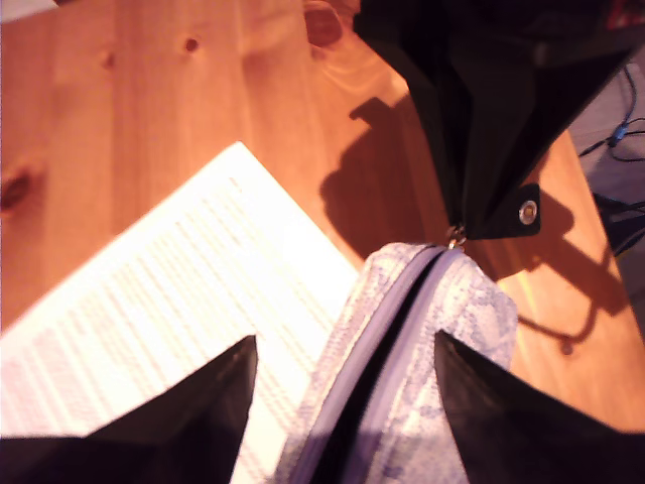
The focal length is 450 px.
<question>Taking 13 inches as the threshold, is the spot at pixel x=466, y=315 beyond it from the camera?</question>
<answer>No</answer>
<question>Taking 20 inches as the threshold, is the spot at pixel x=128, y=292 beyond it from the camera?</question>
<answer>No</answer>
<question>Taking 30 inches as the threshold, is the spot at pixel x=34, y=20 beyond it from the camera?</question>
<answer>No</answer>
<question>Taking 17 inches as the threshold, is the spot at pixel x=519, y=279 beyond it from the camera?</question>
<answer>No</answer>
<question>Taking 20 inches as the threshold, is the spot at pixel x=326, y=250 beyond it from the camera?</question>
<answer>No</answer>
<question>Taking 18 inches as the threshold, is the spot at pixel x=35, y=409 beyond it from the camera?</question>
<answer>No</answer>
